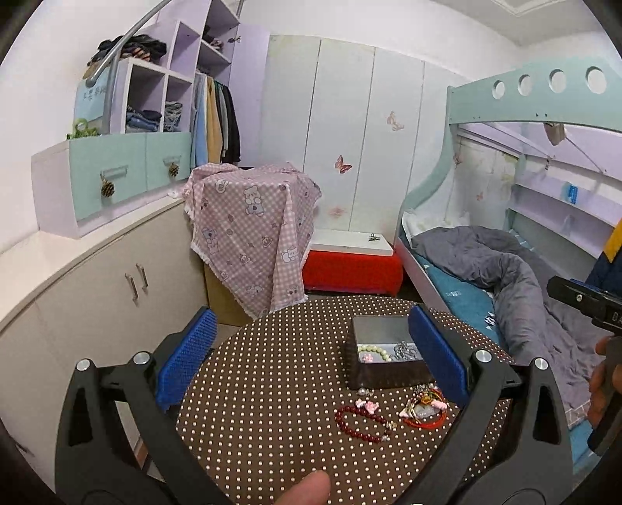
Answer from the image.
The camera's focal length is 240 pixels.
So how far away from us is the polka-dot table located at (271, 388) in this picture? about 27.7 centimetres
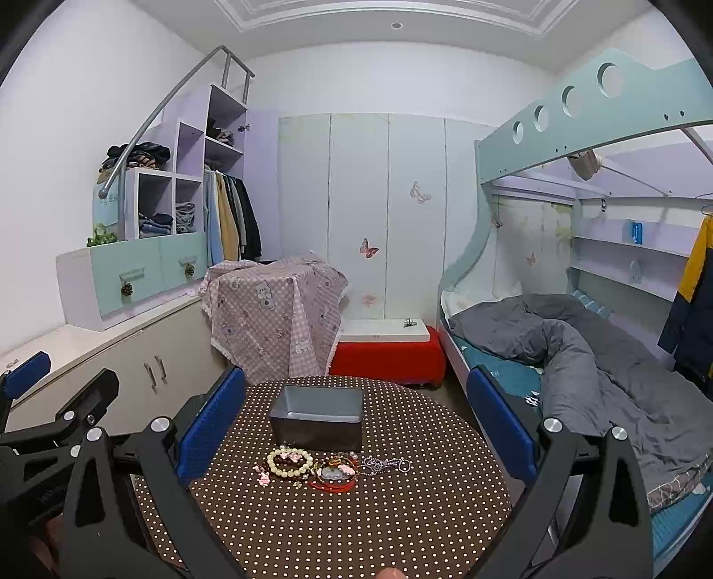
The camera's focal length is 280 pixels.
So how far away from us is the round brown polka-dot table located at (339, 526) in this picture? about 24.2 centimetres
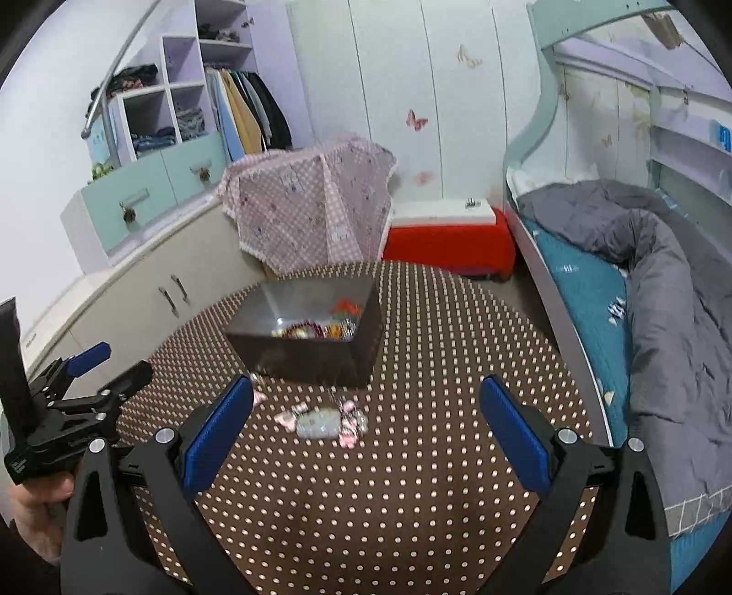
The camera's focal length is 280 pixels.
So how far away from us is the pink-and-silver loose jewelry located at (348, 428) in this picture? about 22.0 centimetres
